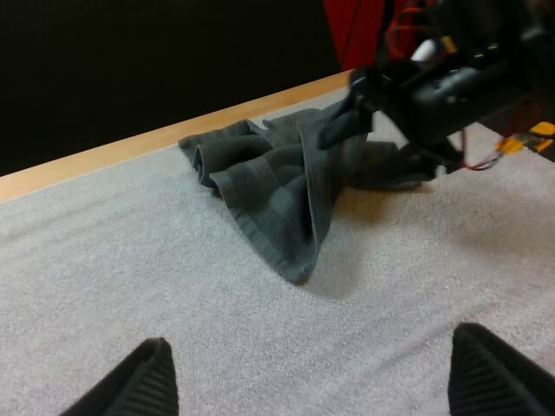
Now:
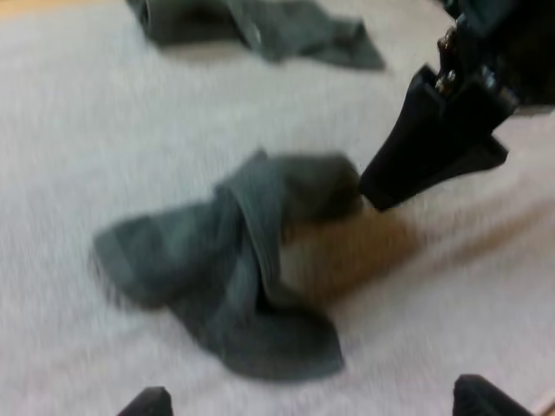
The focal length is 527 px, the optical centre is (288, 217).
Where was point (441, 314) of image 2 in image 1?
out of view
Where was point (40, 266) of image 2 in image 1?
out of view
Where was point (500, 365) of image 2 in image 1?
out of view
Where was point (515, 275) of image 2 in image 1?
out of view
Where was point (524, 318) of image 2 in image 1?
out of view
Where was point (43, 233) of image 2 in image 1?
out of view
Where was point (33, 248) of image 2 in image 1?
out of view
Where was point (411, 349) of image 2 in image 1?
out of view
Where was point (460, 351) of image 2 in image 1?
out of view
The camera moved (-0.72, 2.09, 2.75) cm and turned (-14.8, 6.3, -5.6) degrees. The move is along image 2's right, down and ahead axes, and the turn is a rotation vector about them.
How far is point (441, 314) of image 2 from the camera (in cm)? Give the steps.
Match in image 1: out of view, so can't triangulate
Estimated depth ≈ 40.8 cm
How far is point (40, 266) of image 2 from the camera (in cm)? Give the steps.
Match in image 1: out of view, so can't triangulate
Estimated depth ≈ 38.0 cm
